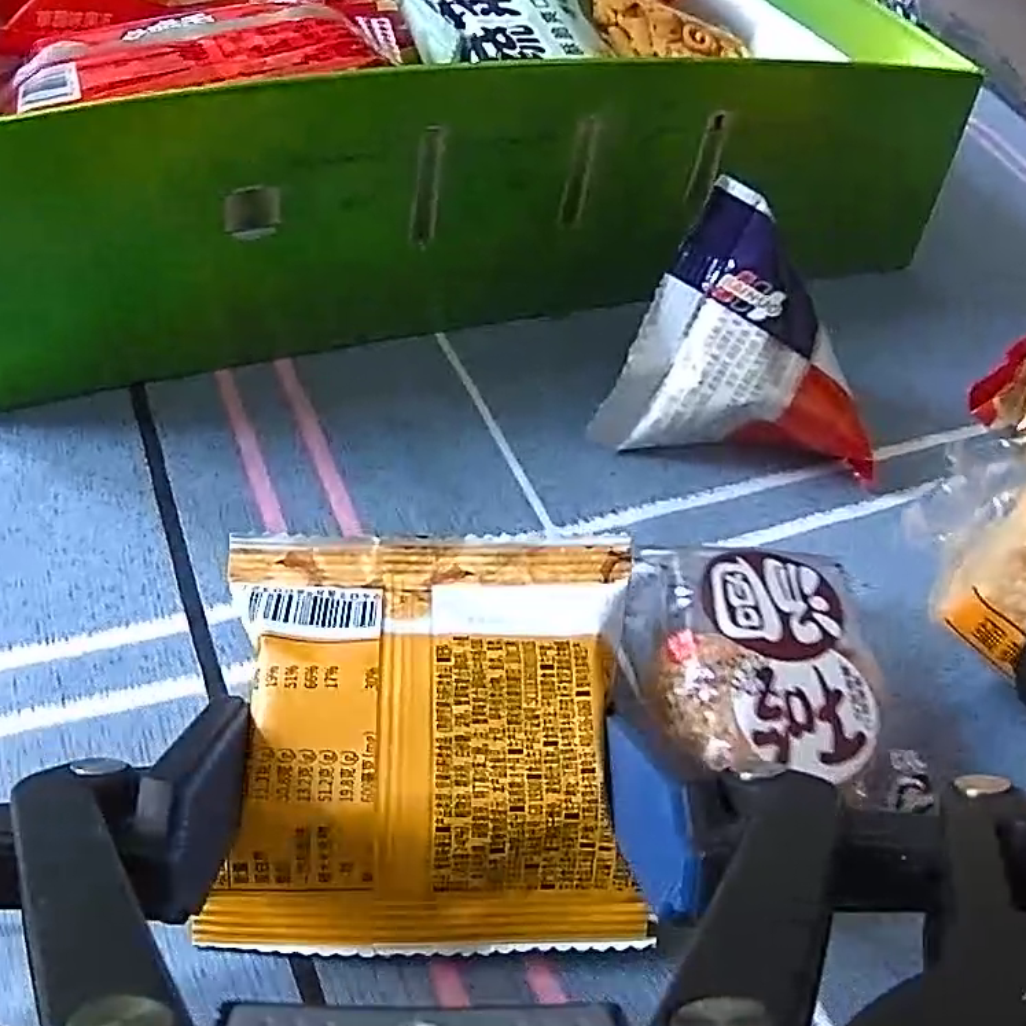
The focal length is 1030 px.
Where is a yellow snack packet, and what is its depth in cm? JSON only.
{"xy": [420, 794], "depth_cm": 13.9}
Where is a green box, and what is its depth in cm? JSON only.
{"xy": [85, 247], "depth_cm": 19.3}
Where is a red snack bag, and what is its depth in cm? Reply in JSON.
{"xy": [214, 43], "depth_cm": 22.5}
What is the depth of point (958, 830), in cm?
8.4
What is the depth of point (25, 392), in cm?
21.2
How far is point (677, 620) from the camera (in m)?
0.155
